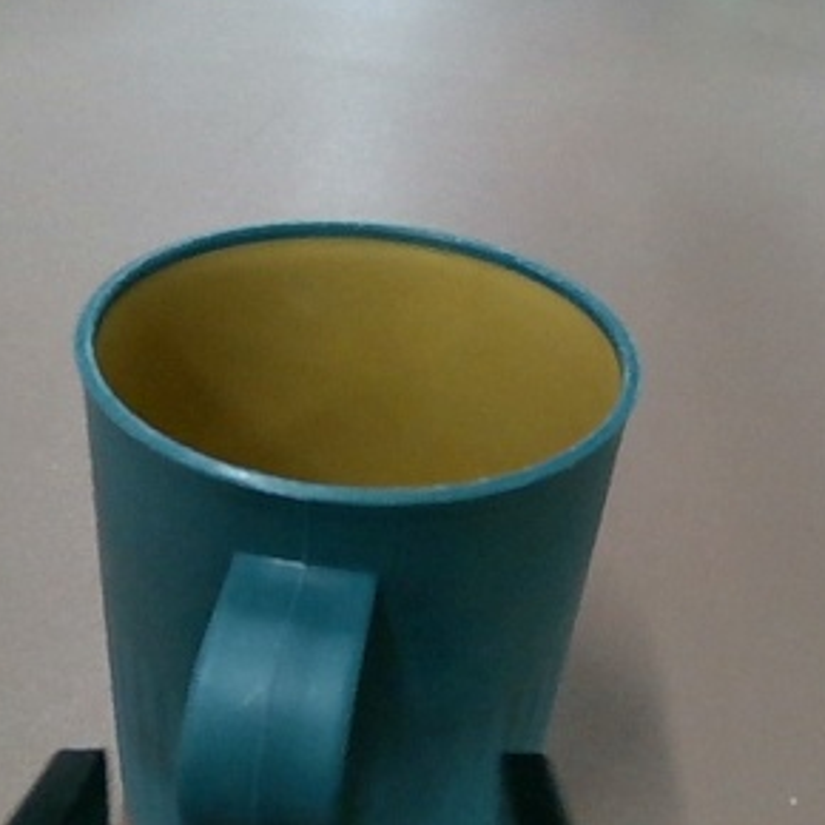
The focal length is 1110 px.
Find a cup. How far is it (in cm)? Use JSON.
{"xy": [354, 428], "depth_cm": 20.3}
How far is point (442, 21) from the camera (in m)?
0.756
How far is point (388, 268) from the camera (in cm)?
19.3
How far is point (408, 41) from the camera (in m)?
0.701
